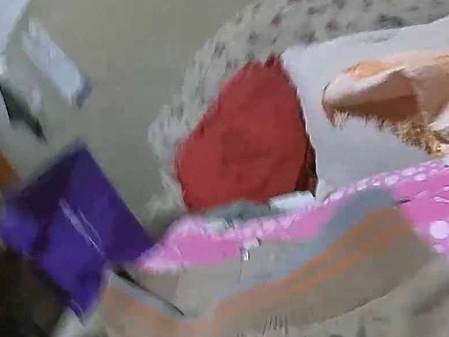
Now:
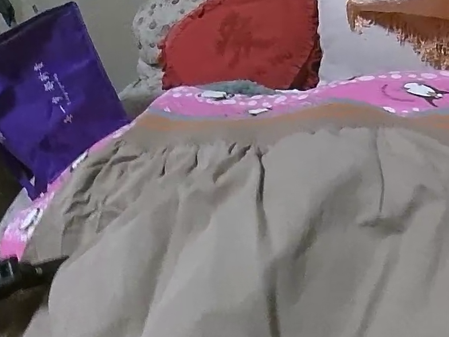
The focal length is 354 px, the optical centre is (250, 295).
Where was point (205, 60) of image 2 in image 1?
[214, 178]
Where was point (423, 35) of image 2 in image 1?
[397, 116]
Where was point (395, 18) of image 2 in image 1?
[368, 105]
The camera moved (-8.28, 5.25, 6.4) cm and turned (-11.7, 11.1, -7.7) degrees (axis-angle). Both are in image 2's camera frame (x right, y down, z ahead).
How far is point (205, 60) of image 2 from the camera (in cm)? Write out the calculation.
Same point in image 1: (214, 178)
Lens distortion: too large to triangulate
Depth ~ 61.7 cm
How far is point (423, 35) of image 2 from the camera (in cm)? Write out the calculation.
Same point in image 1: (397, 116)
Lens distortion: too large to triangulate
Depth ~ 39.4 cm
